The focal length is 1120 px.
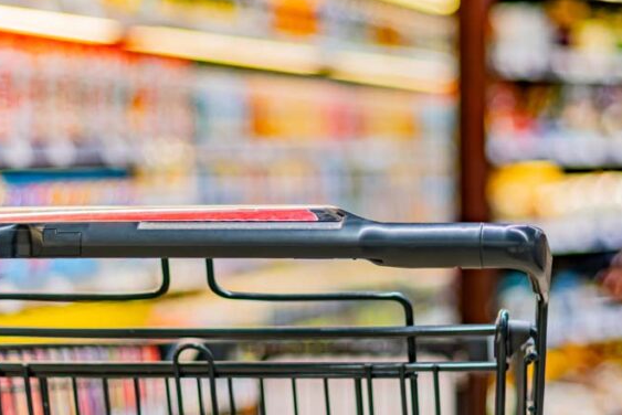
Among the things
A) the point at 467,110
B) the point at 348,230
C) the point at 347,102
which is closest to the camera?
the point at 348,230

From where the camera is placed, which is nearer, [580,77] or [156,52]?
[156,52]

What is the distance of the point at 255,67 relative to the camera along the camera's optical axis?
3641mm

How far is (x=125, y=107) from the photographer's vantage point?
290 centimetres

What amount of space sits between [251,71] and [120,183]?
0.86 metres

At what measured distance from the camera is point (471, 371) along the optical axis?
3.35 feet

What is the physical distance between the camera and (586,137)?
3.83m

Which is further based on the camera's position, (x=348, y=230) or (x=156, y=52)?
(x=156, y=52)

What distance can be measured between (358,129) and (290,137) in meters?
0.45

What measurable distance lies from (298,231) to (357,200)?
295 centimetres

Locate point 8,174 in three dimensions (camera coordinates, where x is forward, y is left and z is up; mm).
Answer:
(2710, 733, 79)

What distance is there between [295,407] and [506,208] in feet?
8.70

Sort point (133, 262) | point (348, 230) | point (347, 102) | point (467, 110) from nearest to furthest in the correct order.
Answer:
point (348, 230) → point (133, 262) → point (467, 110) → point (347, 102)

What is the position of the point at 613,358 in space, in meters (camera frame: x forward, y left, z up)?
(4.14, -1.13, -0.56)

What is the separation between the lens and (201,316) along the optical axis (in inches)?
127

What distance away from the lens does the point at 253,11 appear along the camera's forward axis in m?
3.35

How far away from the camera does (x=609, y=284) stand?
13.0ft

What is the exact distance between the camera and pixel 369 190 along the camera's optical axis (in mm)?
3880

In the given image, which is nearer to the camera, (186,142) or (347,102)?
(186,142)

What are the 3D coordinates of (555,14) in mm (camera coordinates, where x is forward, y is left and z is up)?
(3796, -831, 656)

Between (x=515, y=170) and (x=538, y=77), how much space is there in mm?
322

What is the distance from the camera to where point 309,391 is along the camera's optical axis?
77.1 inches

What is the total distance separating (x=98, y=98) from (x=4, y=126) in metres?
0.32
